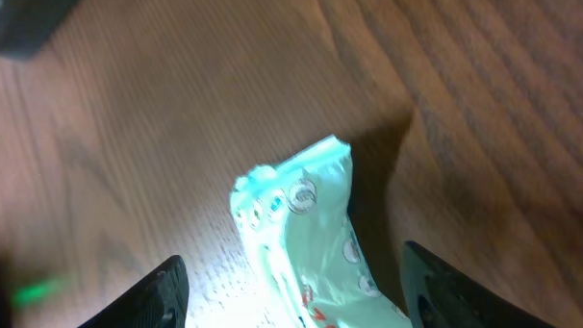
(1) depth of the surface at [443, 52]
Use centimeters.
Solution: around 14 centimeters
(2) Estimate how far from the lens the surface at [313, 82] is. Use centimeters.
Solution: around 17 centimeters
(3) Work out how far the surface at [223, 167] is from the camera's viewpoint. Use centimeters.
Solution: around 19 centimeters
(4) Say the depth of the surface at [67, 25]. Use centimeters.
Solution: around 26 centimeters
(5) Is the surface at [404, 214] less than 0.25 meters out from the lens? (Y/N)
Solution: Y
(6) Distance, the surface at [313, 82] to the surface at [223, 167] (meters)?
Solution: around 0.07 meters
